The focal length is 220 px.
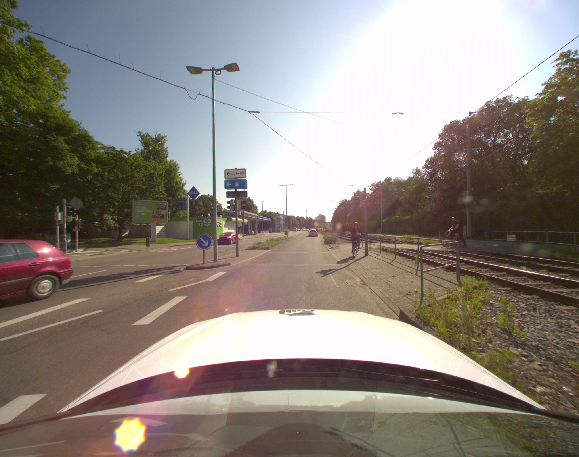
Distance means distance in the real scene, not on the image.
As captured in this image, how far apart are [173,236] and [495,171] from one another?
145 ft

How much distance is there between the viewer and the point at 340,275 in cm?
703

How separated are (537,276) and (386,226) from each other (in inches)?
1547

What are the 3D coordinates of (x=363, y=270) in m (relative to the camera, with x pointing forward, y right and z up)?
(7.53, 2.42, -1.49)

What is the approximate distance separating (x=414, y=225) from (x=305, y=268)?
2941 centimetres

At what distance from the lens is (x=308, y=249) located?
1567cm

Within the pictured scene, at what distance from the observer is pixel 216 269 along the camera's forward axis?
27.1ft

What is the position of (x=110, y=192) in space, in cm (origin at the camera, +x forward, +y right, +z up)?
(2728, -2312, 431)

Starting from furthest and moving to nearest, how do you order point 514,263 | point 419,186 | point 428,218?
point 419,186 > point 428,218 > point 514,263

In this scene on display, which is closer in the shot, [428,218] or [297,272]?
[297,272]

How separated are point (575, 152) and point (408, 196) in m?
31.3

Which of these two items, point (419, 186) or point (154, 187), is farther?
point (419, 186)

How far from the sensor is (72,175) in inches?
864

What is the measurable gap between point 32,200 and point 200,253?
2065cm

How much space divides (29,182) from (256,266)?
86.1ft

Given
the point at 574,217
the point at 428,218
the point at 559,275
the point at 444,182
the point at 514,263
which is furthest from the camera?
the point at 444,182

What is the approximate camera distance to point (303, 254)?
511 inches

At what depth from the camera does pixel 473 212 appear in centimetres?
2027

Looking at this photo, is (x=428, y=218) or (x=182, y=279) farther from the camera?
(x=428, y=218)

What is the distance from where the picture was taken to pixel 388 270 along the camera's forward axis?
733 centimetres

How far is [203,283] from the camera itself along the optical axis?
609cm

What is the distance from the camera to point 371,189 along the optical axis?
196 ft

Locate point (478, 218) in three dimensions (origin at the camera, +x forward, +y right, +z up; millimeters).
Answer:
(19834, 16911, 815)
